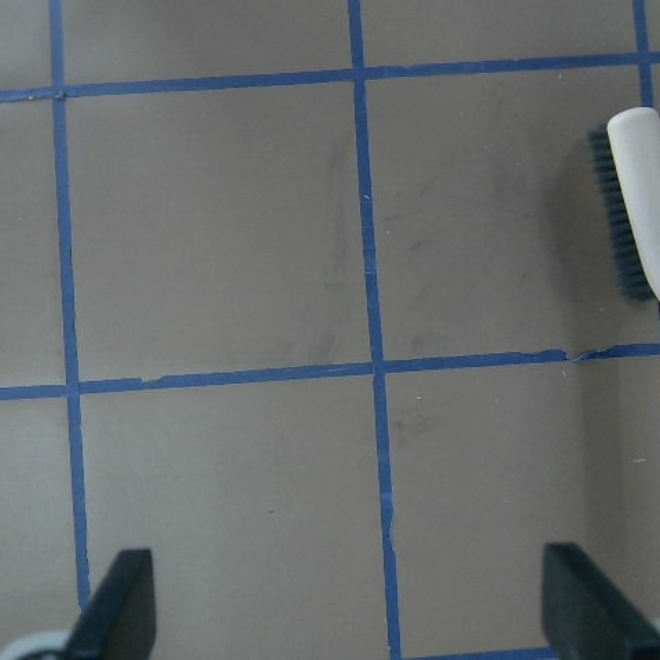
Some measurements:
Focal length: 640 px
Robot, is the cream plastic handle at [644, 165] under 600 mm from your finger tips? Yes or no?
Yes.
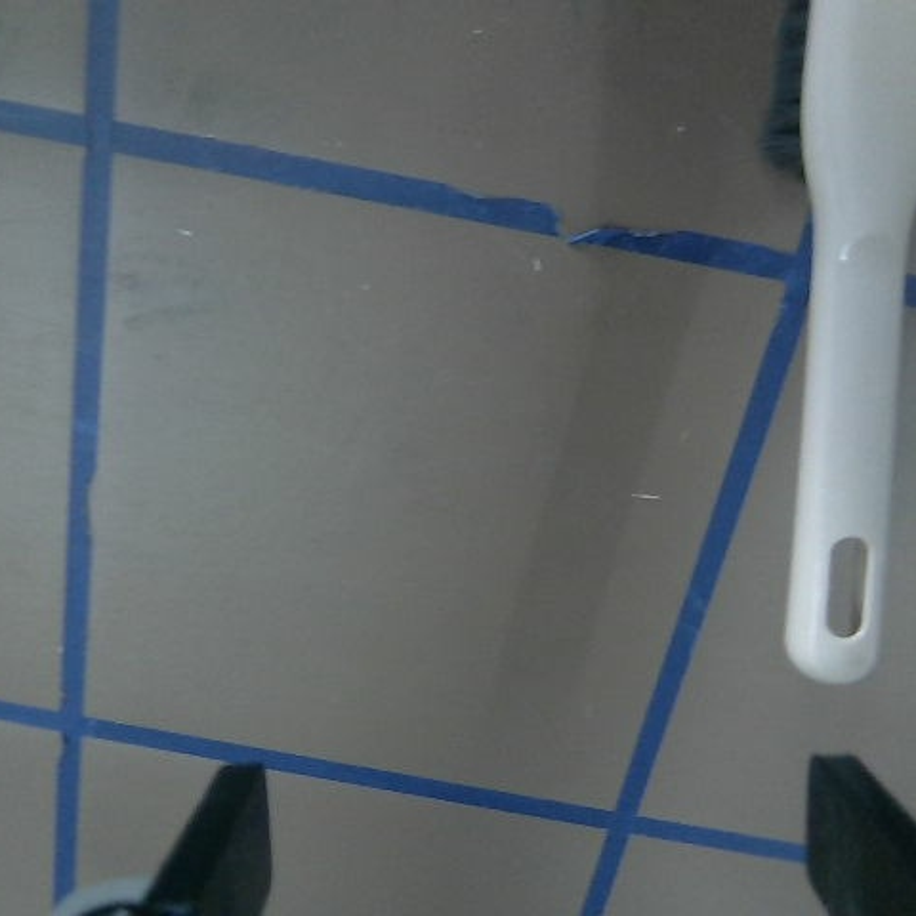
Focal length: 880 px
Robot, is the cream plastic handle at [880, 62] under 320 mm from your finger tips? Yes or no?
Yes.
